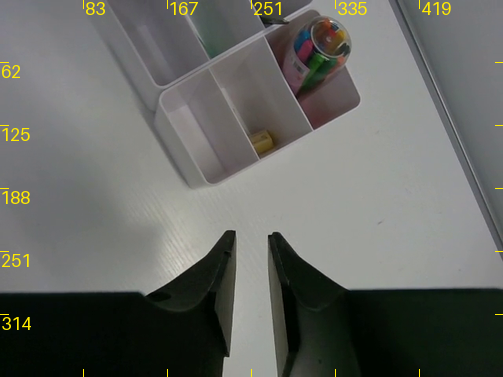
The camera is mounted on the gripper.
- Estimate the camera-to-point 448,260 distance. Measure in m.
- 0.501 m
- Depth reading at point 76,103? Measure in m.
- 0.301 m
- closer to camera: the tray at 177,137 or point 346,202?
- The tray at 177,137
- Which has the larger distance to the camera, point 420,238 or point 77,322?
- Point 420,238
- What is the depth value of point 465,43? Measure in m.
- 0.503 m
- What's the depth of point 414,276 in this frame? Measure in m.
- 0.468 m
